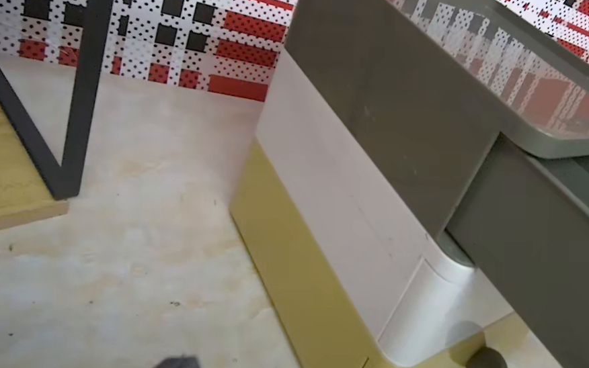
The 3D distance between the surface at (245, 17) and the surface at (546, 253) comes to 43.5 cm.
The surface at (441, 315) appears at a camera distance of 22.8 cm.
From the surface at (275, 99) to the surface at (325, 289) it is 12.5 cm.
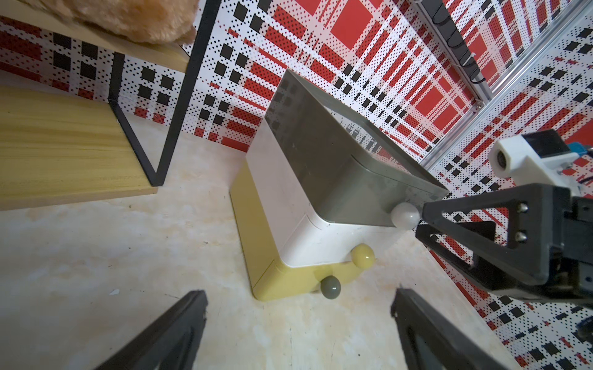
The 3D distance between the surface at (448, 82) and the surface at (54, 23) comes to 78.1 cm.
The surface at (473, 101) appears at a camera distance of 69.1 cm.
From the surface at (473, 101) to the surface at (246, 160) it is 78.4 cm.
